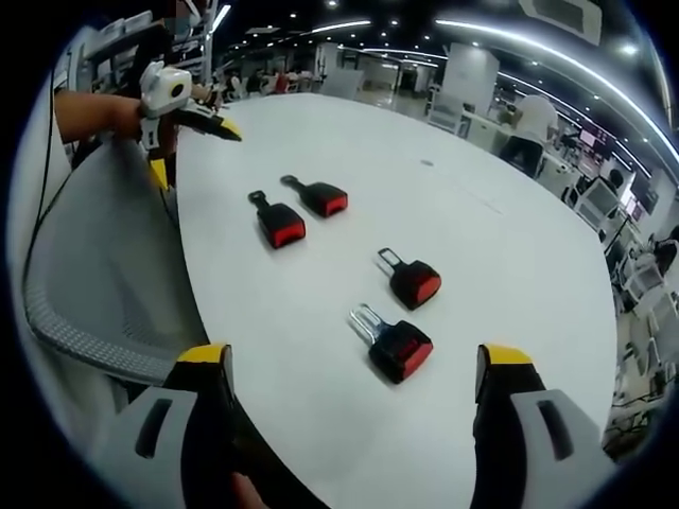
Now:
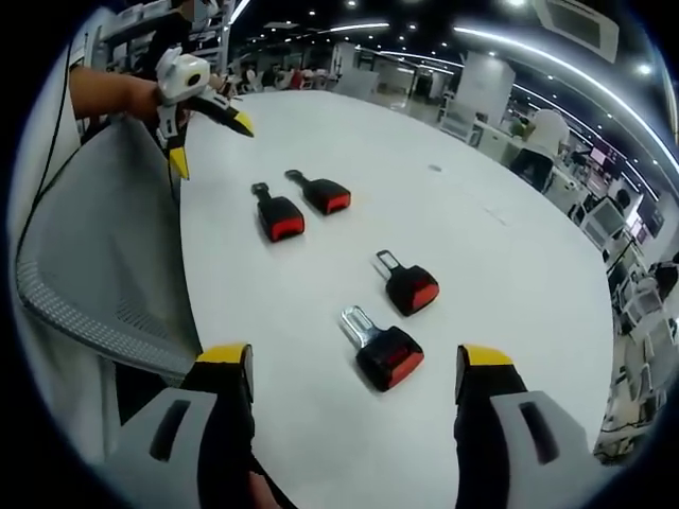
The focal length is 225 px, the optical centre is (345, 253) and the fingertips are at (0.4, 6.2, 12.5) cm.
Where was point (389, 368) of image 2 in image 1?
[401, 360]
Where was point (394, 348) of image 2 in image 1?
[404, 341]
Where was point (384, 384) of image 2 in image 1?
[398, 376]
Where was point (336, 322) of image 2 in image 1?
[346, 321]
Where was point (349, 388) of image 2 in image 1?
[362, 383]
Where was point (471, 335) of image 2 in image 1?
[475, 323]
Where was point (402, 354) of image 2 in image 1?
[412, 346]
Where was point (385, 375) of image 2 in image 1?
[398, 368]
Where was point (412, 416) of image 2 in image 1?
[426, 404]
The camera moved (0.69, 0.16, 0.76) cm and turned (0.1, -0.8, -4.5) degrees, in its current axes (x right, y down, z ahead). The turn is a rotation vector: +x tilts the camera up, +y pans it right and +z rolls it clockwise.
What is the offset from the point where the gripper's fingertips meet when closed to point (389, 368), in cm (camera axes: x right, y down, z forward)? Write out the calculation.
Same point in image 1: (401, 360)
Lens distortion: too large to triangulate
Estimated depth ≈ 17.8 cm
Right of the camera ≈ 3.8 cm
Down from the camera ≈ 10.1 cm
Offset = (right, down, depth) − fingertips = (3.8, 10.1, 17.8) − (0.4, 6.2, 12.5) = (3.4, 3.9, 5.3) cm
Between the fingers? no
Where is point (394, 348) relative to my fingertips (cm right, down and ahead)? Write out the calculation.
Same point in image 1: (404, 341)
Lens distortion: small
Without the rotation = (404, 341) rotated by (-0.1, 0.8, 4.5) degrees = (400, 346)
Shift in x = 400 − 394 = 6 px, too small to triangulate
Estimated depth ≈ 19.2 cm
Right of the camera ≈ 4.5 cm
Down from the camera ≈ 8.7 cm
Offset = (right, down, depth) − fingertips = (4.5, 8.7, 19.2) − (0.4, 6.2, 12.5) = (4.1, 2.5, 6.7) cm
Between the fingers? no
